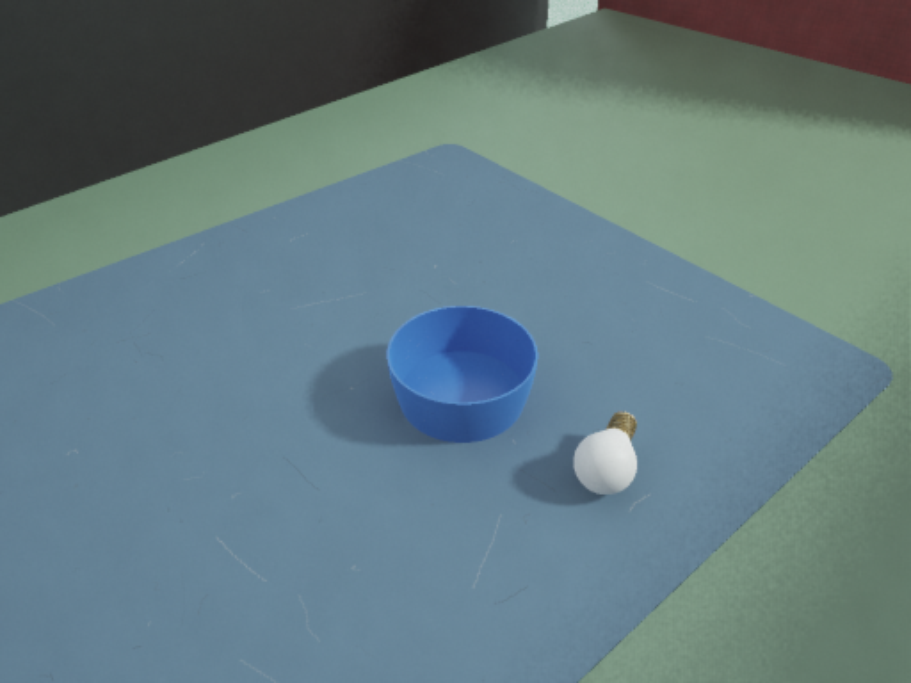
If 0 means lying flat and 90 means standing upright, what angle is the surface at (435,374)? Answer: 0°.
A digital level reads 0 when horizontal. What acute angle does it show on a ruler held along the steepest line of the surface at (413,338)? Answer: 83°.
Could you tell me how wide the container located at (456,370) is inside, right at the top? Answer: 3.1 inches.
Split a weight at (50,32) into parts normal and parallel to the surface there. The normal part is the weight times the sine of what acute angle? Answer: 0°.
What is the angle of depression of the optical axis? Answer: 40°.
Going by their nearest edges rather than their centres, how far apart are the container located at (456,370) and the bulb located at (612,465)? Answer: 1.5 inches.
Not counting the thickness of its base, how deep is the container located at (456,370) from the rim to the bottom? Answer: 1.2 inches.
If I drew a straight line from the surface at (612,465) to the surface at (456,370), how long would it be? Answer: 4.6 inches.
